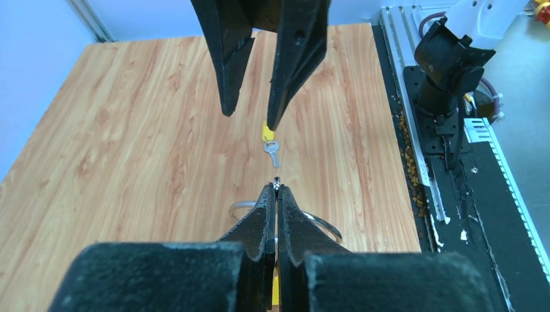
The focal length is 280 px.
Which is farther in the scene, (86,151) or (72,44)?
(72,44)

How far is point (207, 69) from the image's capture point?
23.99 inches

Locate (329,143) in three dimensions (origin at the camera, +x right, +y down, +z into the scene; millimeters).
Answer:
(84, -26, 475)

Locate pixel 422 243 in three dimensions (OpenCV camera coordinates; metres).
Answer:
(0.198, 0.118, 0.387)

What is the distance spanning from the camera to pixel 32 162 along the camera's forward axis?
0.521m

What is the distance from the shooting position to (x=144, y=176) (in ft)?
1.573

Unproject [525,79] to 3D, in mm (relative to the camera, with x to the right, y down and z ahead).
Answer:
(442, -143, 501)

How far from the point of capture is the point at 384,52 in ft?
1.987

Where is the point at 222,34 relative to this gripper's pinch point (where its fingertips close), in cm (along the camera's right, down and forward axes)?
(-3.6, -9.8, 3.2)

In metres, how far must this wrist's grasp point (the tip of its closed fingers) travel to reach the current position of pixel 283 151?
0.329

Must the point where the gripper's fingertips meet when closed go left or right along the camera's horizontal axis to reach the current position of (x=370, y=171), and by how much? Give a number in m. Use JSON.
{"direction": "right", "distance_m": 0.142}

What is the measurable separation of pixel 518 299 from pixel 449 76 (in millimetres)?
288

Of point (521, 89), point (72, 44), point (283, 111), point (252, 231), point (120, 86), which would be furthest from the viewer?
point (72, 44)

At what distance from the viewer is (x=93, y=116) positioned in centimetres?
56.9

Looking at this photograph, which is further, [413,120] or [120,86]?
[120,86]

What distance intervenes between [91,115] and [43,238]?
25.5 cm

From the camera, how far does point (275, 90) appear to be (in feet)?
0.649

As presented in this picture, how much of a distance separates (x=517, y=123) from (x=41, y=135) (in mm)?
874

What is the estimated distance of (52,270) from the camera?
0.409m

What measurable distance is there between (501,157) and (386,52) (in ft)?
1.017

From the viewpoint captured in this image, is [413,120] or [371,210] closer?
[371,210]

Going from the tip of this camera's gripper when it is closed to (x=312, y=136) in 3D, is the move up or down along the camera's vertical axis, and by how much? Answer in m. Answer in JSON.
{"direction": "up", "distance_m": 0.056}

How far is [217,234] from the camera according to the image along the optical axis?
1.351 ft

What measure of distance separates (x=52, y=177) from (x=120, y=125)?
0.479 feet

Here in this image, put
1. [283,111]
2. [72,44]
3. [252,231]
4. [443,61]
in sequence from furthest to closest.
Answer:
[72,44] > [443,61] > [283,111] > [252,231]

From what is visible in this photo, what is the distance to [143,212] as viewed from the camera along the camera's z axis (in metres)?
0.443

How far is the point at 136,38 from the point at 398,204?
767 mm
